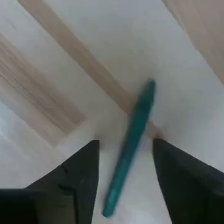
Question: Lateral offset, tool tip to the teal-green pen at x=130, y=146 in millimetres?
Answer: right by 2

